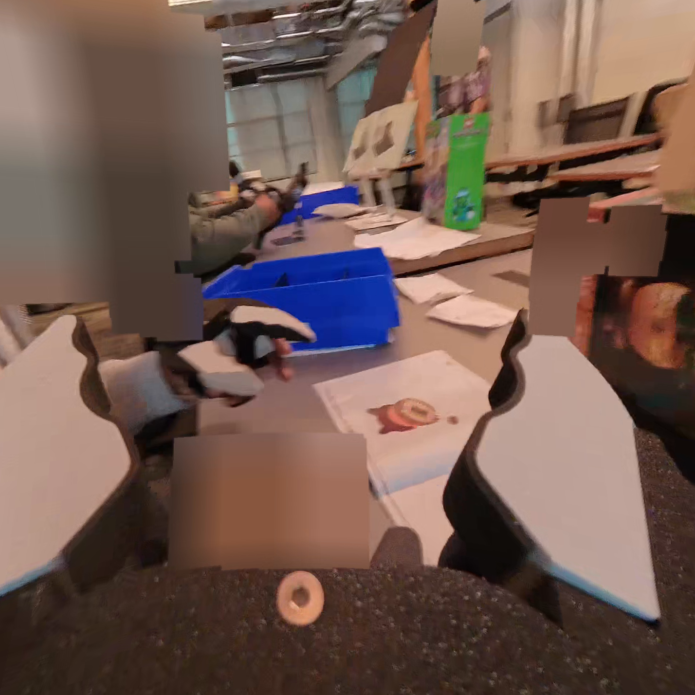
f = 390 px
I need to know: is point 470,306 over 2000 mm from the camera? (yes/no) No
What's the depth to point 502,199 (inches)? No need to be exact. About 131 in.
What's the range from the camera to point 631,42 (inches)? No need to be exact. The camera is 172 in from point 631,42.
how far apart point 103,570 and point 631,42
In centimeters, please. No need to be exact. Roughly 620 cm in a straight line.
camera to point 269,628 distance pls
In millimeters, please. Its depth is about 48 mm.
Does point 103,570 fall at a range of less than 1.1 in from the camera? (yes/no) No
